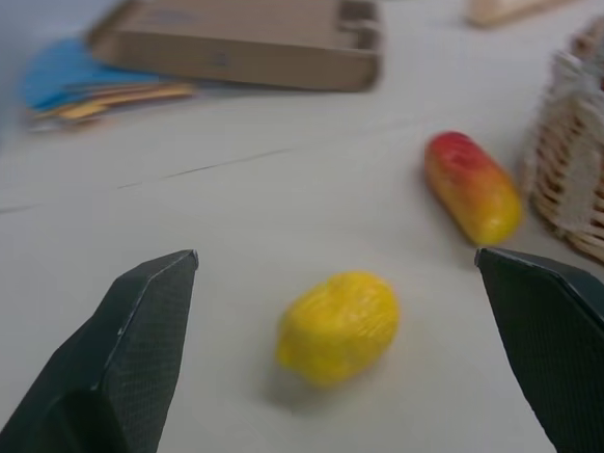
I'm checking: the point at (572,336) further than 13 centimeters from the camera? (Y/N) N
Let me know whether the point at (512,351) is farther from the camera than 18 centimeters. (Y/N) N
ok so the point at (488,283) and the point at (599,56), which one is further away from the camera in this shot the point at (599,56)
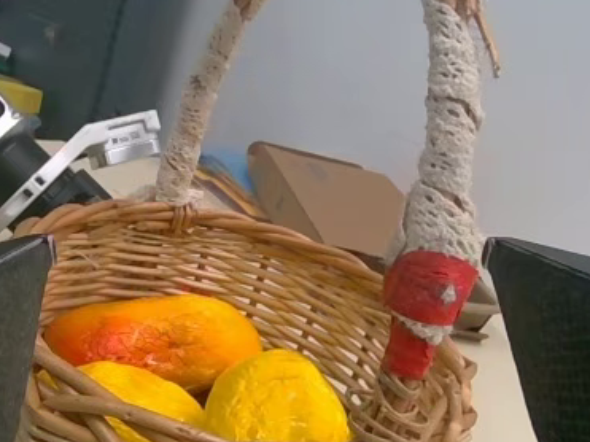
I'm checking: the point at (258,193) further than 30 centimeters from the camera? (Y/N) Y
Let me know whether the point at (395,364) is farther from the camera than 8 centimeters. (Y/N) Y
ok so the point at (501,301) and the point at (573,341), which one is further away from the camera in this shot the point at (501,301)
